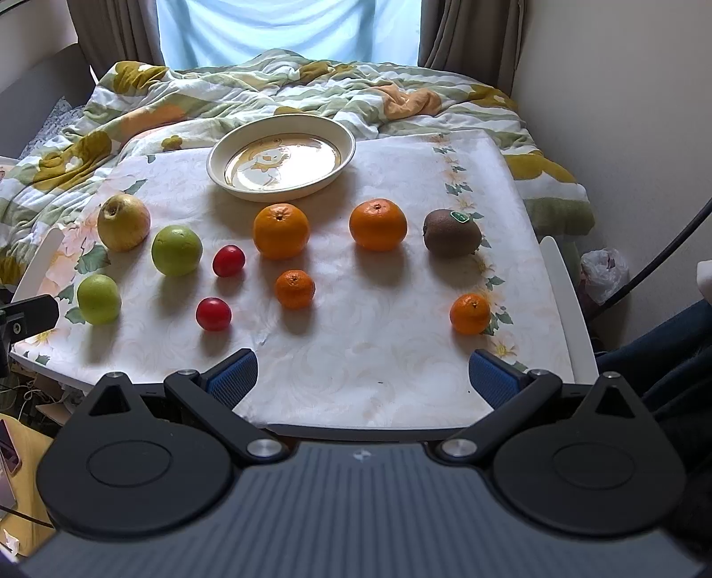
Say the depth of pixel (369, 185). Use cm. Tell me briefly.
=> Pixel (369, 185) appears at a camera distance of 40.3 centimetres.
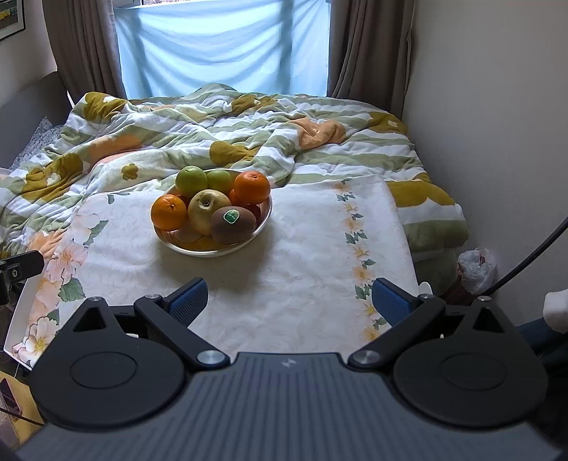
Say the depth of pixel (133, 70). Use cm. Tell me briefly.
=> Pixel (133, 70) appears at a camera distance of 126.8 centimetres.
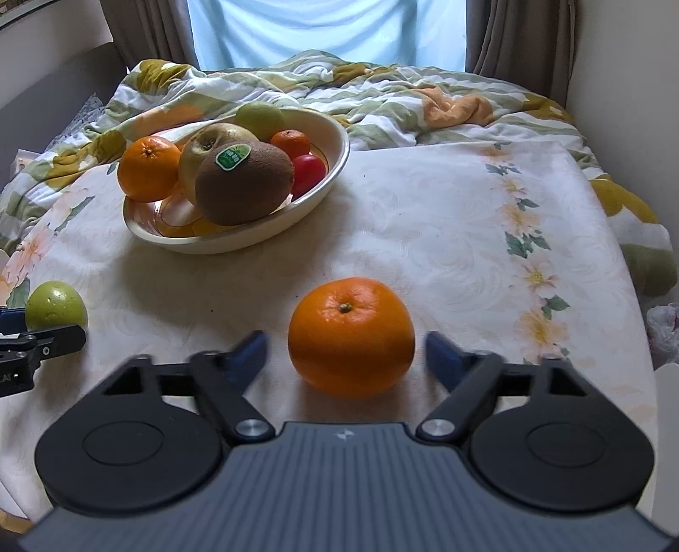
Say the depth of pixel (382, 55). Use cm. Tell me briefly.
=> Pixel (382, 55) appears at a camera distance of 119.2 centimetres.
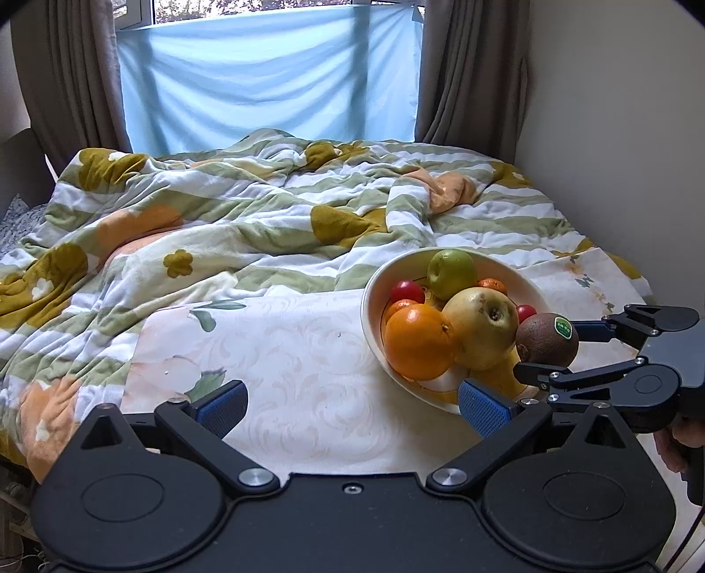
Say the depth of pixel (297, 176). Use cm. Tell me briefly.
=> Pixel (297, 176) appears at a camera distance of 93.6 centimetres.
